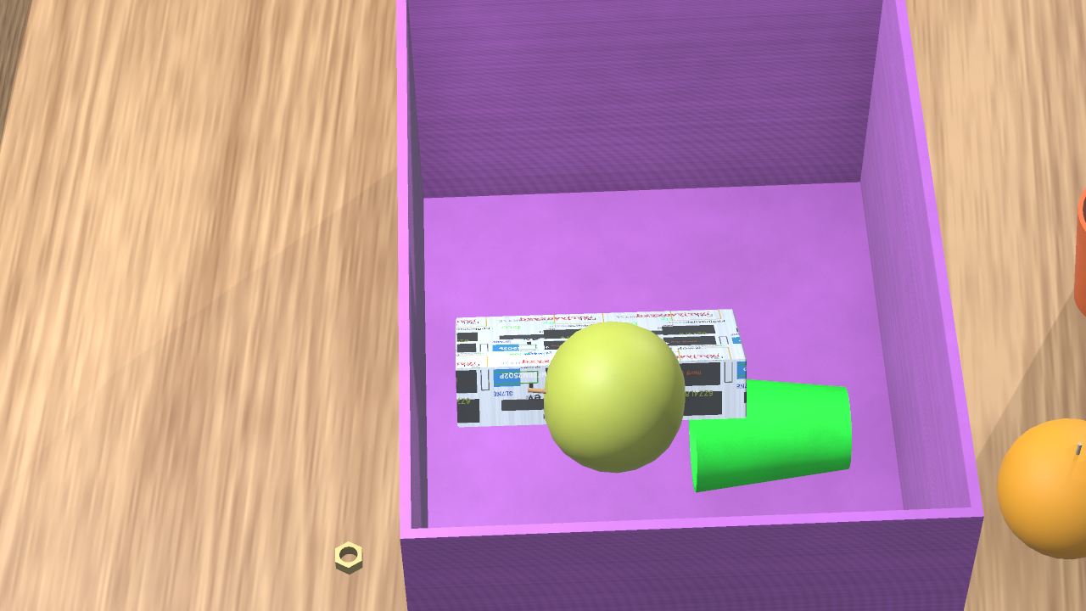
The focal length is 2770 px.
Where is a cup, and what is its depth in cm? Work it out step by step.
Position in the image: (774, 436)
Edges: (689, 441), (850, 416)
Apparent size = √((850 - 689)² + (441 - 416)²) = 163 px
Actual size ≈ 9.8 cm
Distance = focal length · actual size / apparent size = 2770 · 9.8 / 163 = 166.5 cm
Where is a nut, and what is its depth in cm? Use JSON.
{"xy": [345, 551], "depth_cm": 166.9}
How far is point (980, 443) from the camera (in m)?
1.713
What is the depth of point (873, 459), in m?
1.703
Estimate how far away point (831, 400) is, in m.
1.656
